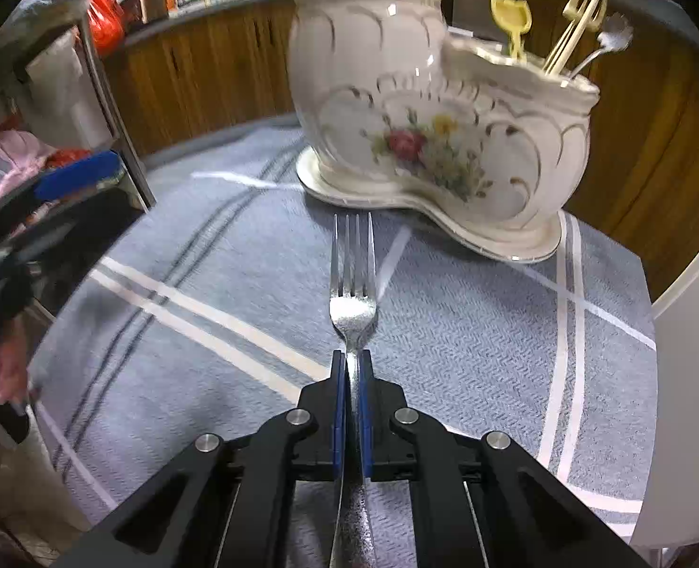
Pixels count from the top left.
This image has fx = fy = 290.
lens-to-point (542, 310) distance:
147mm
distance camera to point (125, 341):
139mm
depth of point (108, 374):
125mm
depth of point (501, 89):
94mm
depth reading for point (437, 173):
150mm
